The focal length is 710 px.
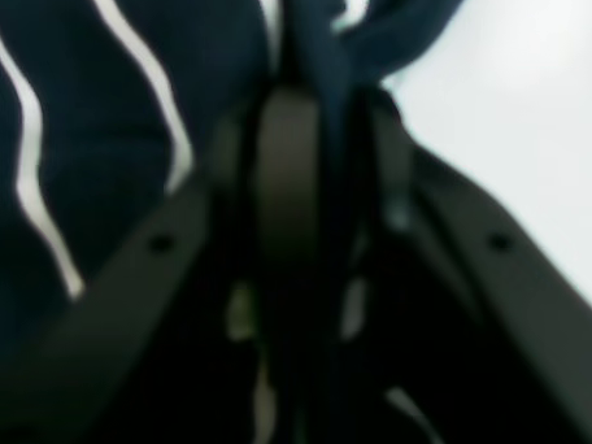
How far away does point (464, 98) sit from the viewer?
106mm

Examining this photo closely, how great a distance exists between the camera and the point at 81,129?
0.409 feet

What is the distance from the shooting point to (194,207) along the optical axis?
9.1 cm

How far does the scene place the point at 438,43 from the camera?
0.104 meters

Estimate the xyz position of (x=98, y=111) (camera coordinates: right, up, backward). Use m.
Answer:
(-0.034, 0.019, -0.124)

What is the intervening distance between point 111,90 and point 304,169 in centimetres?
4.6

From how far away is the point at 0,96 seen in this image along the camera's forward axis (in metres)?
0.129

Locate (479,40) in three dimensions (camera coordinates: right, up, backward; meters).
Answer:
(0.028, 0.028, -0.105)

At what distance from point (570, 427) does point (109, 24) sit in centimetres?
9.8

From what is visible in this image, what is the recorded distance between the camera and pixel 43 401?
6.3cm

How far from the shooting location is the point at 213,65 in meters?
0.115

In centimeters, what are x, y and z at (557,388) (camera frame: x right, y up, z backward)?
(2.3, -1.4, -6.2)

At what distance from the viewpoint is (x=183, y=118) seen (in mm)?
118

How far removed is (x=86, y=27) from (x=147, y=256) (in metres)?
0.059

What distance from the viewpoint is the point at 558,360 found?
6.5 cm

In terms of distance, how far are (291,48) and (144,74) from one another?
2.7 centimetres
